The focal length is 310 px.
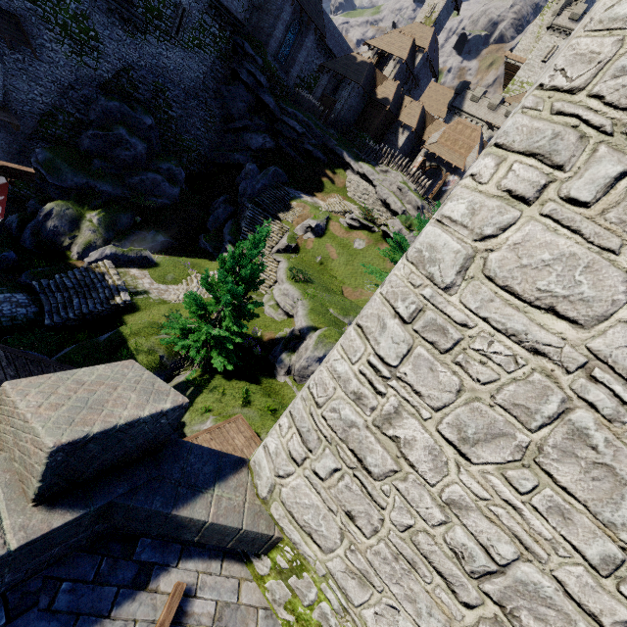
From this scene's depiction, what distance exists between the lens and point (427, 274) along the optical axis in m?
2.97

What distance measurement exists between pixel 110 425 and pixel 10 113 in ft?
97.9

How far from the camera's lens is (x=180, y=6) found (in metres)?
24.2

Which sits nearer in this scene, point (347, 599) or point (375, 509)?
point (375, 509)

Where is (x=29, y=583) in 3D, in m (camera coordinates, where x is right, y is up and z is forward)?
(-3.02, -2.87, 3.34)

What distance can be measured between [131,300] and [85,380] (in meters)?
17.5

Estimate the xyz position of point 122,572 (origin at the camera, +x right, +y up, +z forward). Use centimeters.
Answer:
(-230, -313, 379)

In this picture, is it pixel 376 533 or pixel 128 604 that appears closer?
pixel 376 533

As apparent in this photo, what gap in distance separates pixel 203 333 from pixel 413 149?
41.1 m

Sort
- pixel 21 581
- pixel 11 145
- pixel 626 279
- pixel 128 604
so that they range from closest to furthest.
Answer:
pixel 626 279 < pixel 21 581 < pixel 128 604 < pixel 11 145

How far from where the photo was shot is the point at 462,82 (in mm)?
49000

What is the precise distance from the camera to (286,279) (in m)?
22.2

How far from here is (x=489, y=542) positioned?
9.08ft

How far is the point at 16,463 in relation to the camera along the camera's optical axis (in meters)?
3.13

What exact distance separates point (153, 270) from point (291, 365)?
509 inches

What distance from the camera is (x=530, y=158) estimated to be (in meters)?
2.48

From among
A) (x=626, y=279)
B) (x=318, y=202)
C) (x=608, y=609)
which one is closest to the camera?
(x=626, y=279)

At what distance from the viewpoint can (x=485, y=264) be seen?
8.73 feet

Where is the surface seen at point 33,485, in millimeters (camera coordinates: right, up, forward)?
(-2569, -1579, 2879)

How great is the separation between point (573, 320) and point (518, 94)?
6615 cm

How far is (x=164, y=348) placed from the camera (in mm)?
15555

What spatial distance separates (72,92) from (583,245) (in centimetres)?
3294

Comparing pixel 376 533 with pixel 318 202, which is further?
pixel 318 202
